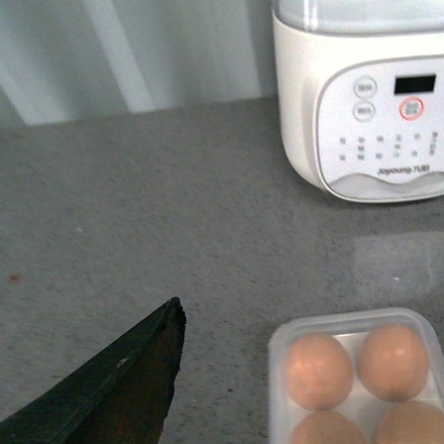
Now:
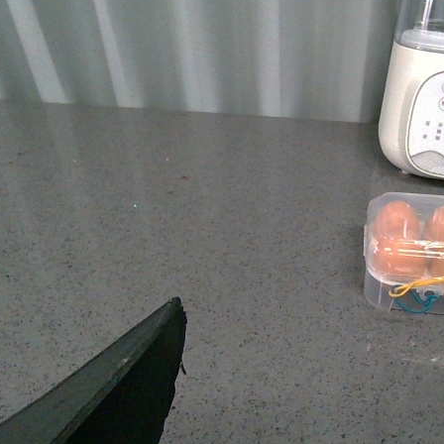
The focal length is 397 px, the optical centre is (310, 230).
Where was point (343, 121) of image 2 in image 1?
[240, 99]
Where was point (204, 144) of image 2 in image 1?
[48, 192]
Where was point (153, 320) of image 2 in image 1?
on the gripper
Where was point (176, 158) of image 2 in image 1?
[5, 234]
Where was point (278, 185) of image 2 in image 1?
[154, 262]
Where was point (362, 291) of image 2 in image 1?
out of view
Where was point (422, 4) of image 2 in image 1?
out of view
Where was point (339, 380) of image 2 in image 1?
out of view
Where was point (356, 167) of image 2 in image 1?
[261, 194]
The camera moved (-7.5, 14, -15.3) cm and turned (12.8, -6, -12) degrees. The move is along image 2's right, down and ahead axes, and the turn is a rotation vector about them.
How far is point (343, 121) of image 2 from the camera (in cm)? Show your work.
In image 1: (240, 99)
Lens distortion: small
Corrected for the turn = (240, 99) rotated by (-12.8, 6, 12) degrees = (302, 186)
Parallax in y = 186 - 121 = 65 px
Pixels from centre = 186 - 230 = -44 px
Depth = (focal length * move down - pixels from centre * move ahead) / parallax = (397 * 14 - (-44) * (-15.3)) / 65 = (5558 - 673.2) / 65 = 4884.8 / 65 = 75.2 cm
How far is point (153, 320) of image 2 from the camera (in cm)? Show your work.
In image 1: it moves with the camera, so can't triangulate
Depth ~ 8.8 cm
